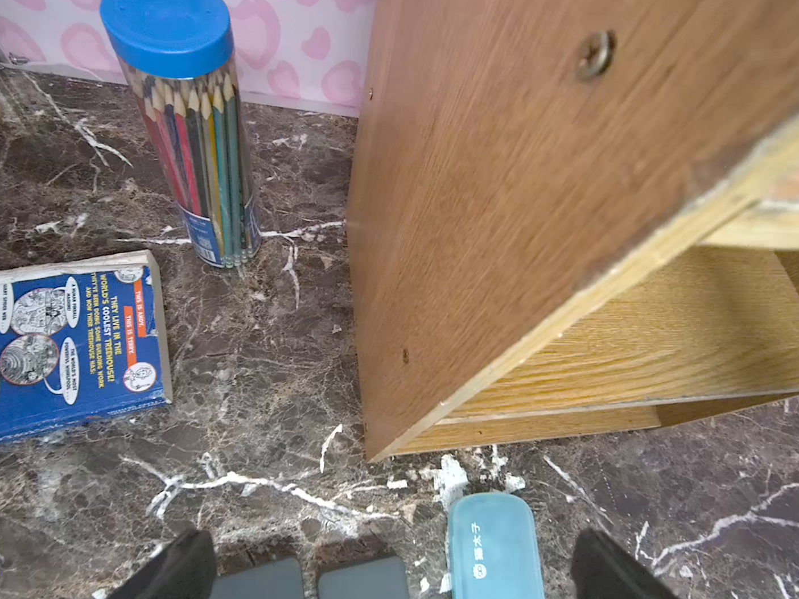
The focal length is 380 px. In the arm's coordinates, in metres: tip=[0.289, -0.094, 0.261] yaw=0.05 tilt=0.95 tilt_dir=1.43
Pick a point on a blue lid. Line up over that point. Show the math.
Blue lid: pixel (171, 37)
Going straight down, the gripper lands at: (316, 538)
Offset right in the image: about -0.114 m
Offset up in the image: about 0.236 m
Image right, in the arm's axes = (cos(yaw), sin(yaw)) = (cos(0.05), sin(0.05)) = (0.999, 0.050)
Image up, in the arm's axes = (-sin(yaw), cos(yaw)) = (-0.050, 0.999)
Move = offset right * image right + offset up * image up = -0.114 * (0.999, 0.050) + 0.236 * (-0.050, 0.999) = (-0.126, 0.230) m
New position = tip + move = (0.289, -0.094) + (-0.126, 0.230) = (0.163, 0.136) m
Length of the move = sqrt((-0.126)^2 + 0.230^2) = 0.262 m
Lined up to begin with (within 0.02 m)? 0.262 >= 0.02, so no
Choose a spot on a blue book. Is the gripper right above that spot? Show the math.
Blue book: pixel (8, 354)
Going straight down, the gripper lands at: (316, 538)
Offset right in the image: about -0.245 m
Offset up in the image: about 0.119 m
Image right, in the arm's axes = (cos(yaw), sin(yaw)) = (cos(0.05), sin(0.05)) = (0.999, 0.050)
Image up, in the arm's axes = (-sin(yaw), cos(yaw)) = (-0.050, 0.999)
Move = offset right * image right + offset up * image up = -0.245 * (0.999, 0.050) + 0.119 * (-0.050, 0.999) = (-0.251, 0.107) m
New position = tip + move = (0.289, -0.094) + (-0.251, 0.107) = (0.038, 0.013) m
Length of the move = sqrt((-0.251)^2 + 0.107^2) = 0.273 m
Lined up (within 0.02 m)? 0.273 >= 0.02, so no
